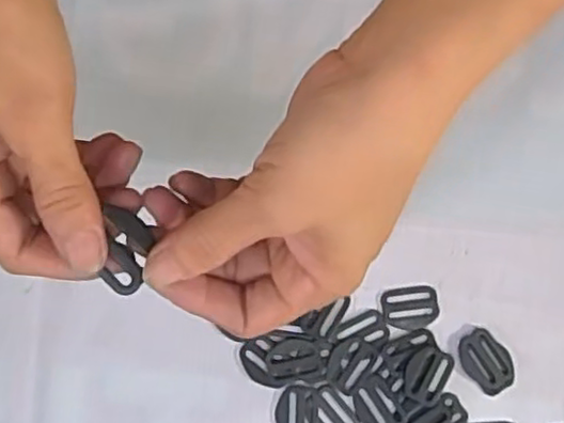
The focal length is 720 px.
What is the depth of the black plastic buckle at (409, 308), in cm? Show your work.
Endpoints: (380, 308), (439, 308)
Real span ≈ 3.4 cm
Apparent span = 439 - 380 = 59 px
Depth = focal length * real span / apparent span = 720 * 3.4 / 59 = 41.5 cm
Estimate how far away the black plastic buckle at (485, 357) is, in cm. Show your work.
Endpoints: (461, 335), (511, 385)
Real span ≈ 4.0 cm
Apparent span = sqrt((511 - 461)^2 + (385 - 335)^2) = 71 px
Depth = focal length * real span / apparent span = 720 * 4.0 / 71 = 40.6 cm
